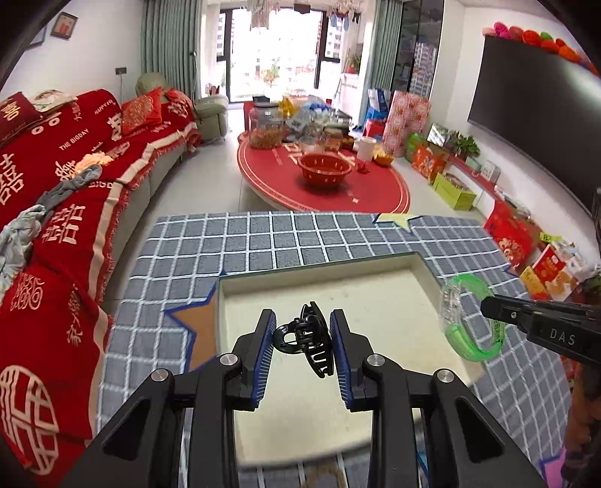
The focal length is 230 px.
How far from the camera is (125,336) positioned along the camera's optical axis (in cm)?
22.2

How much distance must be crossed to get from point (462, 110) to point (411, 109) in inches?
23.44

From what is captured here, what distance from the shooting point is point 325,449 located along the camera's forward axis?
166 millimetres

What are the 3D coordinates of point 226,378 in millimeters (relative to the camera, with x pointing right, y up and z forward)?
(-26, -41, 68)

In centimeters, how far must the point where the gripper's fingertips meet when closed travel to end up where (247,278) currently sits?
16.0

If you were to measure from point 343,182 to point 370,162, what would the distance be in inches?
11.65

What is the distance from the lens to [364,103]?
8.744 ft

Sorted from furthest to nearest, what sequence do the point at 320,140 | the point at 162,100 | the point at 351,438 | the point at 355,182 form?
the point at 162,100
the point at 320,140
the point at 355,182
the point at 351,438

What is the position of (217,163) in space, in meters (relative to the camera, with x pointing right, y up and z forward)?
(-0.749, 0.816, 1.810)

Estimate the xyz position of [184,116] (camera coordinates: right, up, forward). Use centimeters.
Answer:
(-97.8, 115.6, 147.4)

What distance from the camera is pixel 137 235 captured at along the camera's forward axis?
1.11 metres

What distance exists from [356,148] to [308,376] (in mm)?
1013

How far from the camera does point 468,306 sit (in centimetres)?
29.9

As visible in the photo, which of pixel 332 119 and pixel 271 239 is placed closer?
pixel 271 239

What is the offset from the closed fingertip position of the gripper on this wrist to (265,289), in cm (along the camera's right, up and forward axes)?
(-4.9, -0.8, 16.2)

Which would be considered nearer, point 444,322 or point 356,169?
point 444,322

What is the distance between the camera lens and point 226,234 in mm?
373

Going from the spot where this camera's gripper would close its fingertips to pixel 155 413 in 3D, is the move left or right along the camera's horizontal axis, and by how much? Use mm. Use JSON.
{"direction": "left", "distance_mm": 42}

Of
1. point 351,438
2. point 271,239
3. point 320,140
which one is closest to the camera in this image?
point 351,438

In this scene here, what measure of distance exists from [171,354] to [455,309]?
285 mm

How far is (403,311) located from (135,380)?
13.90 inches

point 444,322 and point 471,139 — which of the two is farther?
point 471,139

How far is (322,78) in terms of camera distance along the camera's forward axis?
3488mm

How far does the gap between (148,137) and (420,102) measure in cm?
247.7

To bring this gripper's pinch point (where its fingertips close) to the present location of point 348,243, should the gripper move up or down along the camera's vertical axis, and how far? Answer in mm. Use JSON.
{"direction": "up", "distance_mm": 56}

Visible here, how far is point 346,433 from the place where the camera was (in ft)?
0.58

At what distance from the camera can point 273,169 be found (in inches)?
32.23
